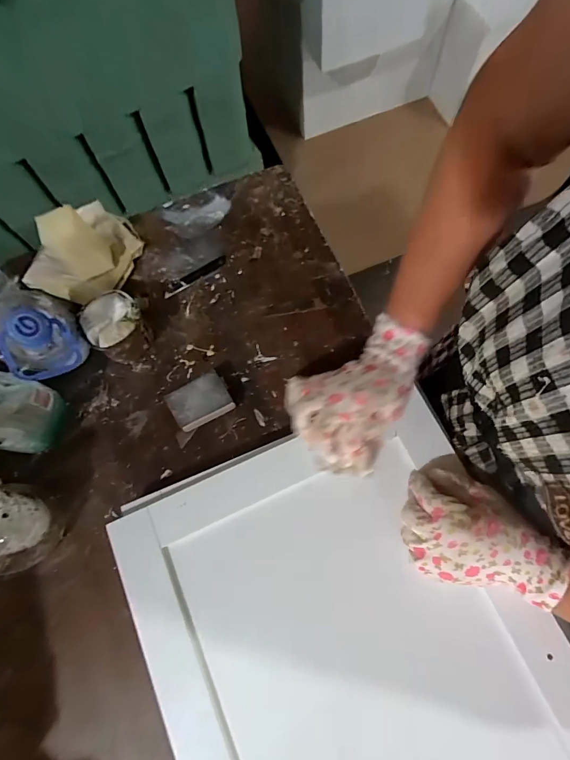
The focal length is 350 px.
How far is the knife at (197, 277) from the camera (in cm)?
48.9
